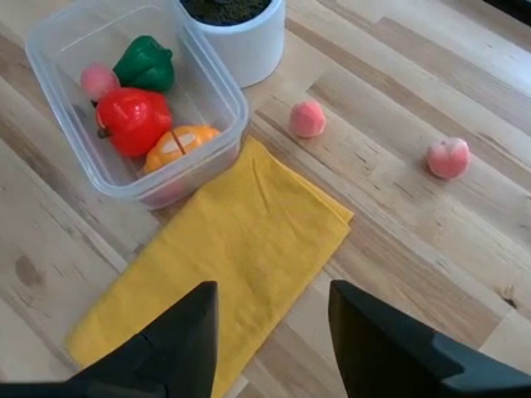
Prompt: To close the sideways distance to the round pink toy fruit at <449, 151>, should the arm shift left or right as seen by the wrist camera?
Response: Right

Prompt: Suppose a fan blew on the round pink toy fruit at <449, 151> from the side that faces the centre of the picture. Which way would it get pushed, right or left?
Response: Right

